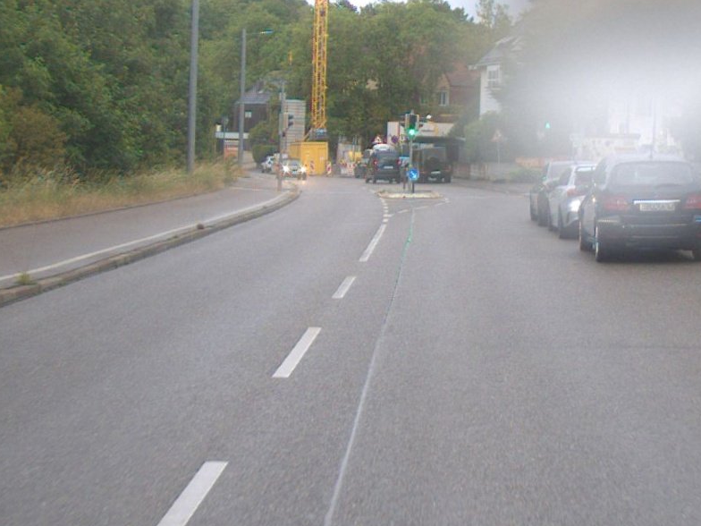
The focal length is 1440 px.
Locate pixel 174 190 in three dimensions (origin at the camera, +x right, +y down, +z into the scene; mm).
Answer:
(-5460, -2196, 45839)

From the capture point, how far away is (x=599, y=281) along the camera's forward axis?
1910 centimetres

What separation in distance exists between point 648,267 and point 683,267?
1.66ft

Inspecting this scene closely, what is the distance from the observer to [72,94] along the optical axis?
3883cm

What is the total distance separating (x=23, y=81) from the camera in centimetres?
3661

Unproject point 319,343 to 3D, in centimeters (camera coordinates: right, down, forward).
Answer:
(-26, 65, 1257)

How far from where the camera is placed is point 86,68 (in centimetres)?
3946

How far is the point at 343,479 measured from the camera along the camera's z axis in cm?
723

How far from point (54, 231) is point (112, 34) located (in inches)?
1115

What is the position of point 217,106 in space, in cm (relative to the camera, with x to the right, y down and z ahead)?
(-618, -702, 6800)

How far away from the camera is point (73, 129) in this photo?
124ft

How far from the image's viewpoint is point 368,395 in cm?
985

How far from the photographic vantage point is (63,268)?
65.5ft

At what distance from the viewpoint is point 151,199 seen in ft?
134
